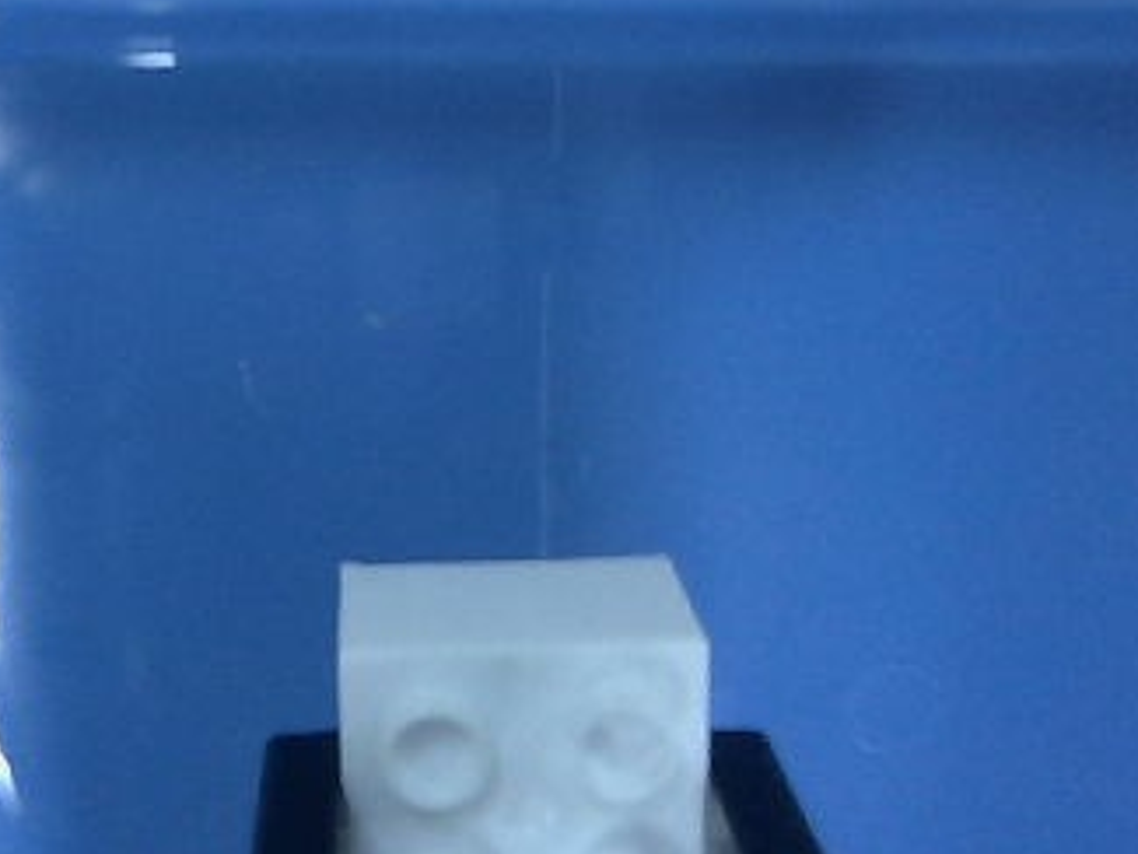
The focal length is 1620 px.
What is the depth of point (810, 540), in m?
0.26
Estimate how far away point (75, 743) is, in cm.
26.5
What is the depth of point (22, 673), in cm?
26.2
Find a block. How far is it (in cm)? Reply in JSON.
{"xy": [523, 698], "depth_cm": 14.0}
